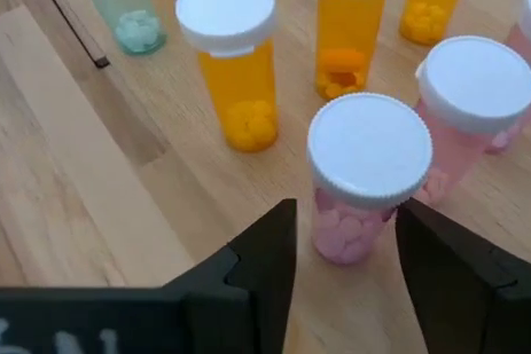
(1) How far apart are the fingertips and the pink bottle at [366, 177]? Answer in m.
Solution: 0.037 m.
